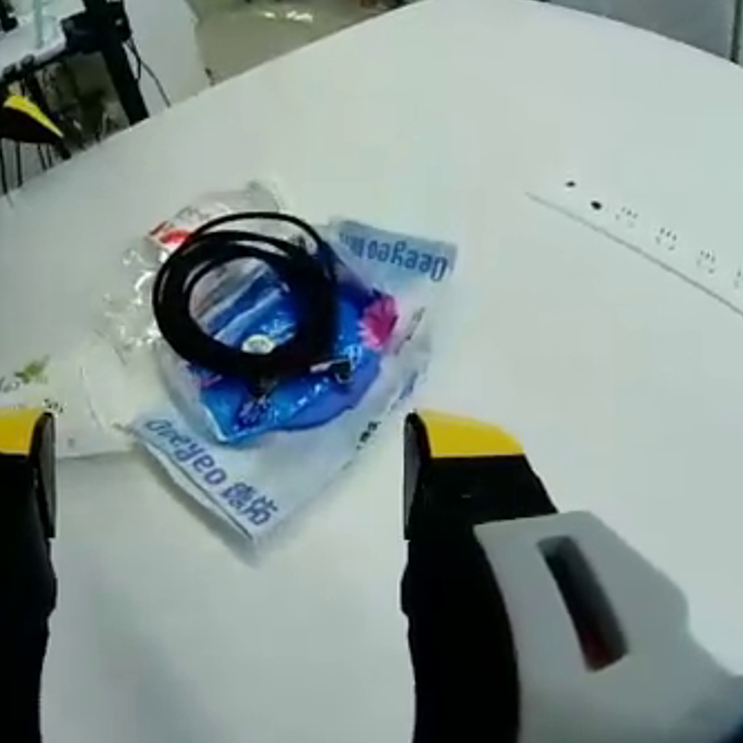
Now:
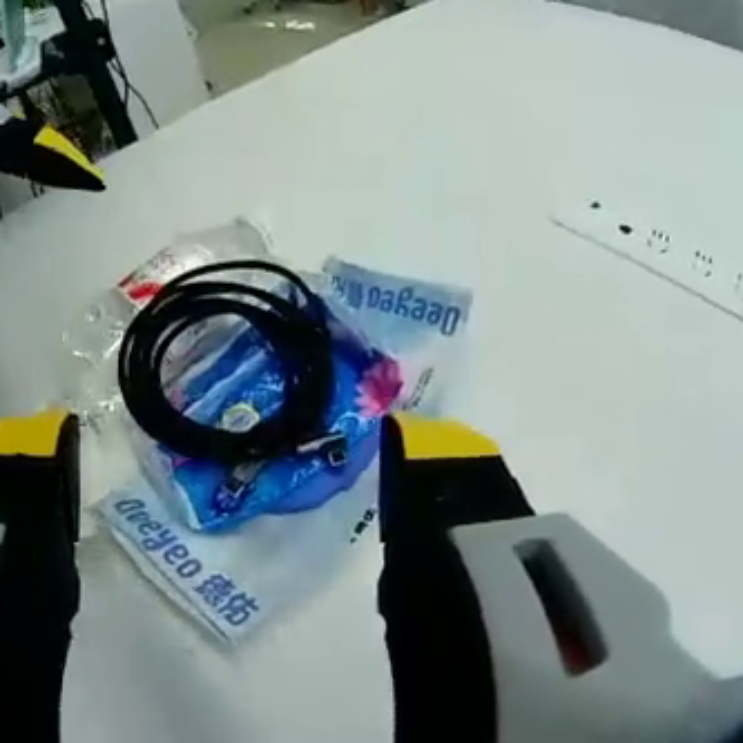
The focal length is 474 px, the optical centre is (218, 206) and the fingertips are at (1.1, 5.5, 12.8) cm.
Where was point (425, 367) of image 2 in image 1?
[417, 306]
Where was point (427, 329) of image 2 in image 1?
[419, 276]
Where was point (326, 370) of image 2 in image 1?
[332, 308]
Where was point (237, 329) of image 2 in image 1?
[256, 271]
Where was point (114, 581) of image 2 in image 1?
[149, 488]
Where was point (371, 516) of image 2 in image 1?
[375, 429]
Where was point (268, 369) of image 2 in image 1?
[283, 305]
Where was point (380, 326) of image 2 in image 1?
[379, 273]
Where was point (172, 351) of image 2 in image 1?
[199, 289]
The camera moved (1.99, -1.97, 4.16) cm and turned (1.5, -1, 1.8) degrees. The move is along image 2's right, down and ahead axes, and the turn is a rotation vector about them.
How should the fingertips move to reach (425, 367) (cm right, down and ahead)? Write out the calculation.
Same point in image 1: (417, 306)
Lens distortion: too large to triangulate
Estimated depth ≈ 21.8 cm
Right of the camera ≈ 10.7 cm
Down from the camera ≈ 8.3 cm
Offset = (right, down, depth) - fingertips = (10.7, 8.3, 21.8) - (1.1, 5.5, 12.8) = (9.6, 2.8, 9.0) cm
Between the fingers? no
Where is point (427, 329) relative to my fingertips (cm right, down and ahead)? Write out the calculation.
Same point in image 1: (419, 276)
Lens distortion: too large to triangulate
Estimated depth ≈ 23.2 cm
Right of the camera ≈ 11.3 cm
Down from the camera ≈ 6.6 cm
Offset = (right, down, depth) - fingertips = (11.3, 6.6, 23.2) - (1.1, 5.5, 12.8) = (10.2, 1.1, 10.4) cm
Between the fingers? no
